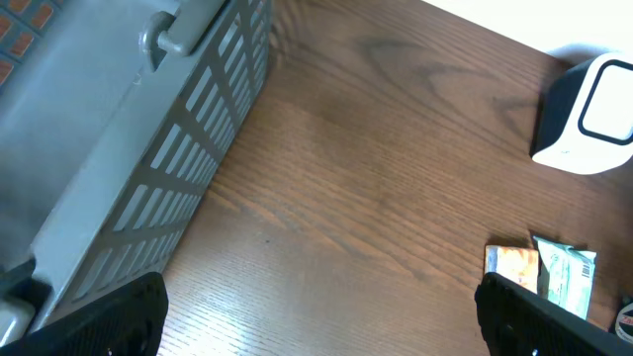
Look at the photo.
Would you say the grey slotted basket located at (150, 166) is less than 0.065 m from the gripper's fingertips?
Answer: No
